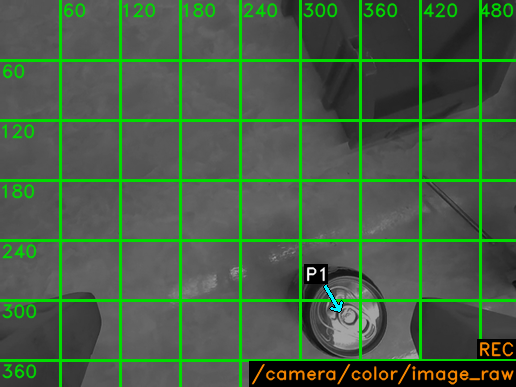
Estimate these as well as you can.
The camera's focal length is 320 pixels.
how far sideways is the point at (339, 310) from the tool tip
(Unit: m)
0.059 m to the right.
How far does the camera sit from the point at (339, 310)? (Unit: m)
Approx. 0.221 m.
